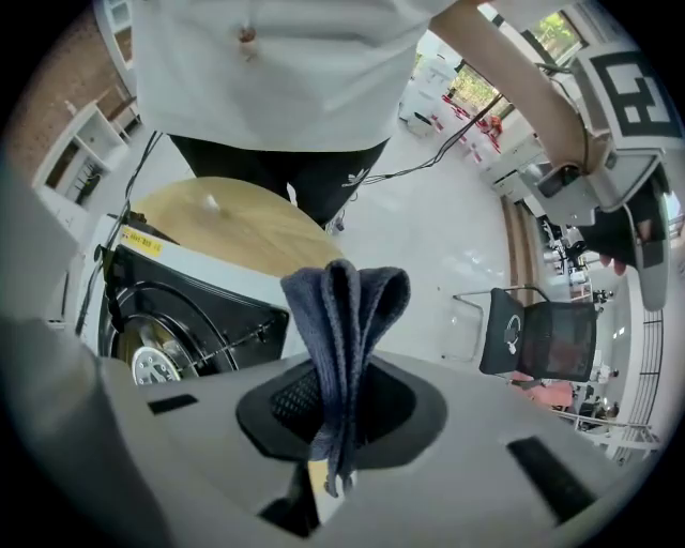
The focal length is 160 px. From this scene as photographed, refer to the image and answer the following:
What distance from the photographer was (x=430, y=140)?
1.516 m

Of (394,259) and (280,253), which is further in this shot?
(394,259)

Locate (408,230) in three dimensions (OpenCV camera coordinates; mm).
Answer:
(482, -292, 1146)

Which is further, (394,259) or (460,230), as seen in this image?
(460,230)

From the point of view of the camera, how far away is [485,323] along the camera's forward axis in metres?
1.188

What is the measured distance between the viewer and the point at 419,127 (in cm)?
138.6

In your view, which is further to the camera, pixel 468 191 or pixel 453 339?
pixel 468 191

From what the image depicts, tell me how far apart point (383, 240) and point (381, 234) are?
0.041 metres

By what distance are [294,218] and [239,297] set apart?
0.456ft

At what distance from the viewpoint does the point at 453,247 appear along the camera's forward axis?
1241 millimetres

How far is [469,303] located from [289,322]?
1560 mm

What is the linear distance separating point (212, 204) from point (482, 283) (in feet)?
6.164

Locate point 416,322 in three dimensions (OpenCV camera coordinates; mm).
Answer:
(499, 367, 1022)

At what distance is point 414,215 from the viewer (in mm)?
1194

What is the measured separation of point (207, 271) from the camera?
10.4 centimetres

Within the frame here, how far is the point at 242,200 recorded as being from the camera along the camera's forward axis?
200mm

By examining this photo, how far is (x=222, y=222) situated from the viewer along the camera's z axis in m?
0.188
